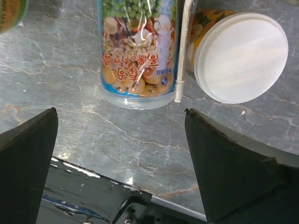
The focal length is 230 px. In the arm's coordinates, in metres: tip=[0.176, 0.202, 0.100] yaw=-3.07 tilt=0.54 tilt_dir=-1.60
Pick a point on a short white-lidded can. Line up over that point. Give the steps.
Short white-lidded can: at (240, 57)
Going straight down, the gripper lands at: (118, 99)
Gap right in the picture ≈ 0.084 m
Gap up in the picture ≈ 0.034 m
Picture right, in the arm's axes = (cos(yaw), sin(yaw)) = (cos(-3.07), sin(-3.07)) = (-0.997, -0.072)
Picture up, in the arm's axes = (-sin(yaw), cos(yaw)) = (0.072, -0.997)
Move = gap right × picture right + gap up × picture up = 0.084 × (-0.997, -0.072) + 0.034 × (0.072, -0.997) = (-0.081, -0.040) m
Goal = tip + move = (0.176, 0.202) + (-0.081, -0.040) = (0.095, 0.162) m
Distance to move = √((-0.081)² + (-0.040)²) = 0.090 m
Lined up before the move (within 0.02 m)? 0.090 ≥ 0.02, so no
